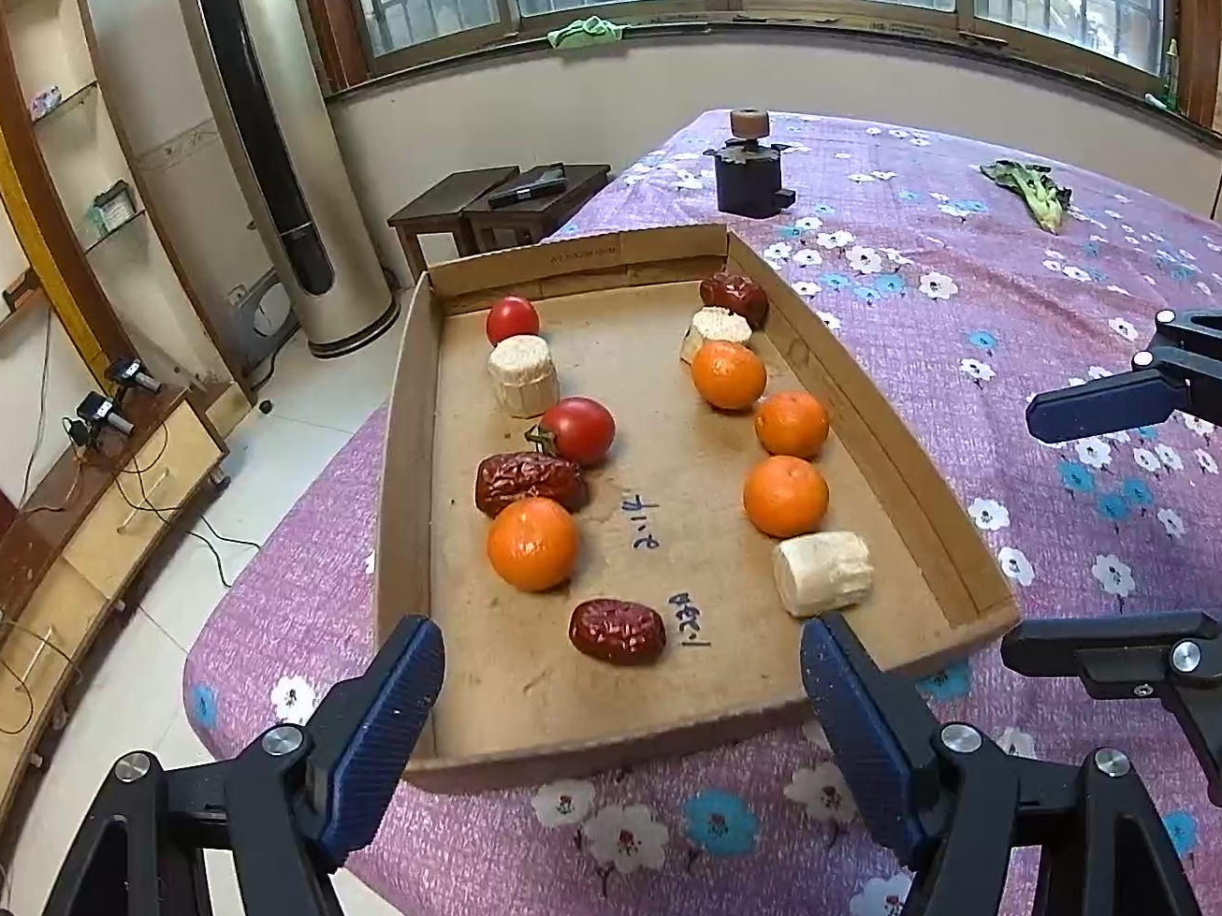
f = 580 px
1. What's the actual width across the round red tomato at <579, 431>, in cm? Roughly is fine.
3 cm
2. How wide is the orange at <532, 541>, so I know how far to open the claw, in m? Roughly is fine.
0.03 m
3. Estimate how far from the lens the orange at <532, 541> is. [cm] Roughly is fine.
20 cm
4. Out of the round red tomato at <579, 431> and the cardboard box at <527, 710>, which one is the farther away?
The round red tomato
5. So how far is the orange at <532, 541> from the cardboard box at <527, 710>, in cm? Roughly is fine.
6 cm
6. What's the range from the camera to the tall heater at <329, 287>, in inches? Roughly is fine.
67 in
